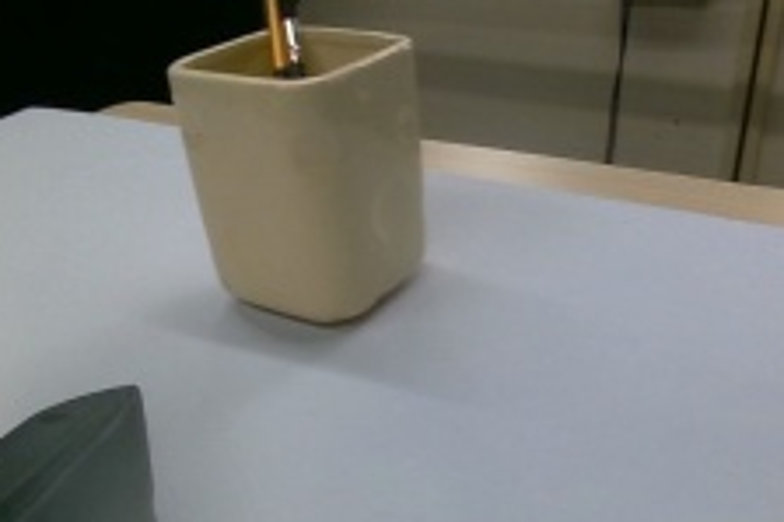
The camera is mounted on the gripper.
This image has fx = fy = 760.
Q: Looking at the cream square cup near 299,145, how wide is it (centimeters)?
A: 9.8cm
